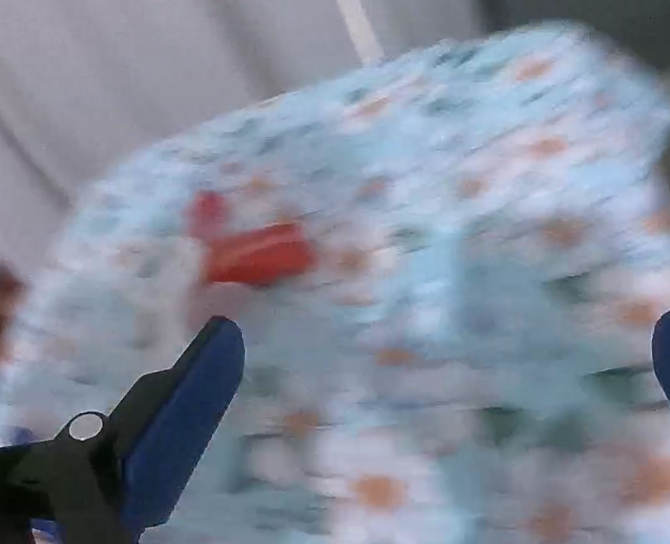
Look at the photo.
What's the distance from my viewpoint to the point @ (257,254)? Reply in plain English.
Answer: 342 millimeters.
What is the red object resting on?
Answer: A patterned cloth surface
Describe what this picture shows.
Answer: A blurry view past dark blue gripper fingers shows a red object and something whitish on a light blue cloth printed with white daisies.
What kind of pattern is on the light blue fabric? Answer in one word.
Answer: Floral
